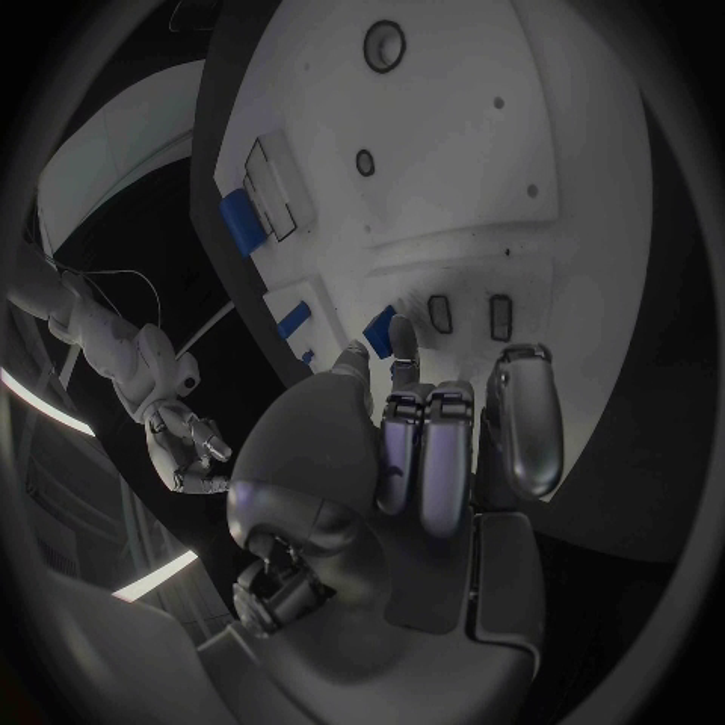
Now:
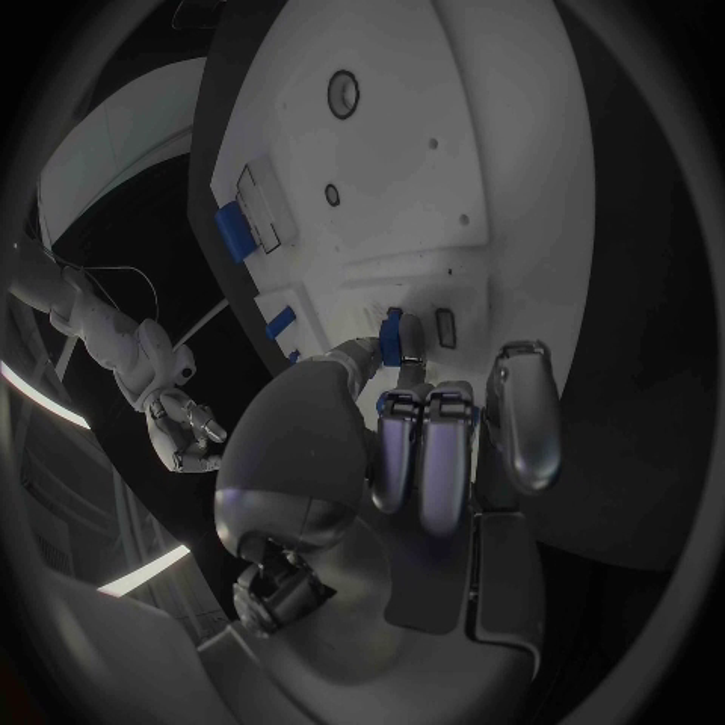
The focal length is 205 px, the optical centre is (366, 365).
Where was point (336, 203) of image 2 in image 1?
[369, 172]
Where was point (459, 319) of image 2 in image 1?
[518, 307]
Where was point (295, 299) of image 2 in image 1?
[310, 293]
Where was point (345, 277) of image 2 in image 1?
[373, 263]
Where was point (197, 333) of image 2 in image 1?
[201, 338]
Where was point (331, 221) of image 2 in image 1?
[362, 195]
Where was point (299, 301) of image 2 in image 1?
[316, 295]
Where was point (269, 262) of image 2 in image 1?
[280, 253]
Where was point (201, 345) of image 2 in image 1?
[206, 352]
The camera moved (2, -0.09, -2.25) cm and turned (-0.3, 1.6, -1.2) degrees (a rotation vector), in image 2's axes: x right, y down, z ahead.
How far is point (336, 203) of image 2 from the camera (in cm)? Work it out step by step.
Match in image 1: (369, 172)
Lens distortion: too large to triangulate
Estimated depth ≈ 11.3 cm
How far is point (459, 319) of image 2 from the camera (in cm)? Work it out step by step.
Match in image 1: (518, 307)
Lens distortion: too large to triangulate
Estimated depth ≈ 10.7 cm
